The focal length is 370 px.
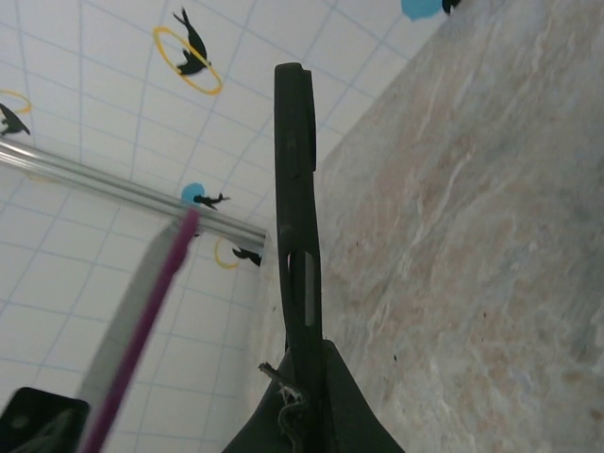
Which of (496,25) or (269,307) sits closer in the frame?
(496,25)

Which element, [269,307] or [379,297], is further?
[269,307]

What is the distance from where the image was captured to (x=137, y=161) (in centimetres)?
66.6

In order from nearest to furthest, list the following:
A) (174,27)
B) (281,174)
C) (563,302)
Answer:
(281,174)
(563,302)
(174,27)

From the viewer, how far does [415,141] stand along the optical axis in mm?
368

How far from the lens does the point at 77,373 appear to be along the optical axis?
56.4 cm

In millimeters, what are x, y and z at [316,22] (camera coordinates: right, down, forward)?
(13, -239, 428)

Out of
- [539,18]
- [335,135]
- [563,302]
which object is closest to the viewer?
[563,302]

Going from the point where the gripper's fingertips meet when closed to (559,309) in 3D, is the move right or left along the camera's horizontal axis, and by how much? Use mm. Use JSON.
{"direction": "right", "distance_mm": 129}

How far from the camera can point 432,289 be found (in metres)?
0.28

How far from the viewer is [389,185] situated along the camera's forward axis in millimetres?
384

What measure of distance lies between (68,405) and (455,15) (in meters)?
0.48

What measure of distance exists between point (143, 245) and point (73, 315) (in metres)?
0.17

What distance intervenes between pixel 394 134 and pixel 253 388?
40.5 cm

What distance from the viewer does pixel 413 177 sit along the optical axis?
0.35 meters

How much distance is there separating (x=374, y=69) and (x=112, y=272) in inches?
21.57

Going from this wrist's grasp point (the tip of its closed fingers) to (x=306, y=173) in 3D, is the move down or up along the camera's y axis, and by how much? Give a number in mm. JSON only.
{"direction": "up", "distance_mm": 49}

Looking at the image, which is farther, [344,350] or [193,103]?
[193,103]

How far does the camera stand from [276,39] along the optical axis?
0.45 metres

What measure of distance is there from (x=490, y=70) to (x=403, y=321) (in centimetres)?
21.6

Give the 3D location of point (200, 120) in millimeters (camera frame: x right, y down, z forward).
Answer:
(-163, -165, 571)

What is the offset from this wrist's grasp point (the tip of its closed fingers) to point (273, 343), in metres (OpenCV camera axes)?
(-0.048, 0.131, 0.432)

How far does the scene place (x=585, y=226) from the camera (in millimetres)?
190

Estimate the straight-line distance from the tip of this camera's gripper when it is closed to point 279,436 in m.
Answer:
0.04

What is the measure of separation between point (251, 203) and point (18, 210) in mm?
401

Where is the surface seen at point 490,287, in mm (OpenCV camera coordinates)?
(116, 38, 230)

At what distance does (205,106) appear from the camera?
54.9cm
